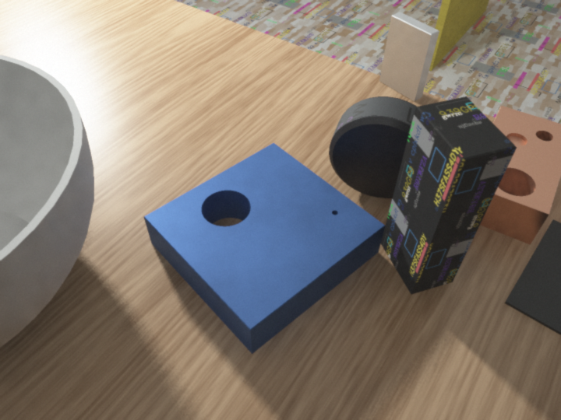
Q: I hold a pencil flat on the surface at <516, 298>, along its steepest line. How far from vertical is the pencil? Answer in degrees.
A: 90 deg.
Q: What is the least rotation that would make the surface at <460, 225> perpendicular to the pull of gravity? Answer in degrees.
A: 90 deg.
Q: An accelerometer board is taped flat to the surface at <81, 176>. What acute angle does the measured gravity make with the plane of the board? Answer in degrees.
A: 1 deg.
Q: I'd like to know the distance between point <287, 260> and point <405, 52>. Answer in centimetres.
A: 27.9cm.
